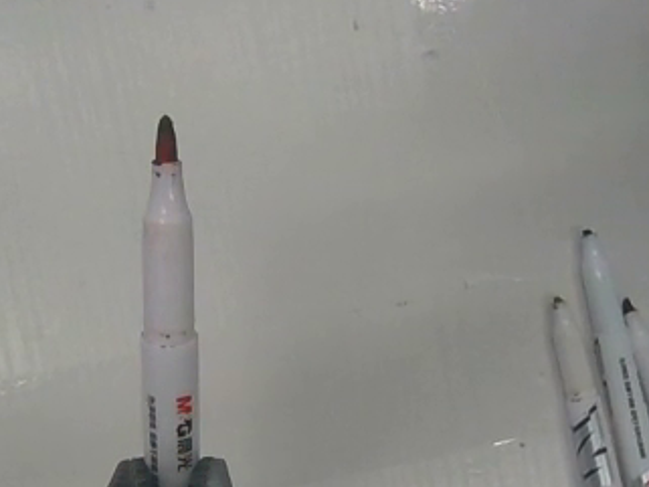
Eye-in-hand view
camera-to-whitish pen seen at [168, 338] distance: 4.9 inches
the whitish pen seen at [168, 338] to the spot at pixel [233, 447] straight line: 4.3 inches
the spot at pixel [53, 186] distance from viewpoint: 8.8 inches
the spot at pixel [615, 138] distance from lens: 10.1 inches
the spot at pixel [445, 108] camera distance: 9.7 inches
camera depth of the spot at pixel [267, 89]: 9.3 inches
